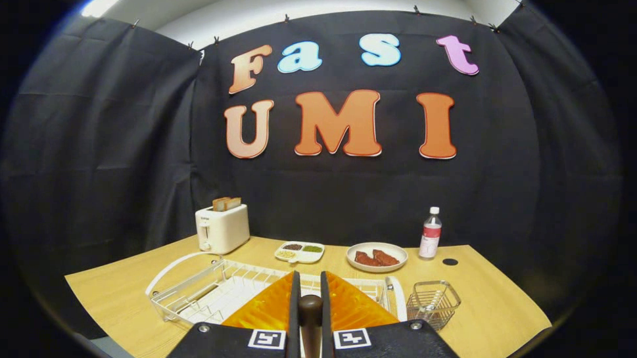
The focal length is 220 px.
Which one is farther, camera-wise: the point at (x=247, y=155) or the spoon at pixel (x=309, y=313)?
point at (x=247, y=155)
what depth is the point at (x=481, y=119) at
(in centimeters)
66.3
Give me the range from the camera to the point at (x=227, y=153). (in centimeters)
94.4
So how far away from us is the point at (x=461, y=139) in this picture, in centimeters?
69.4
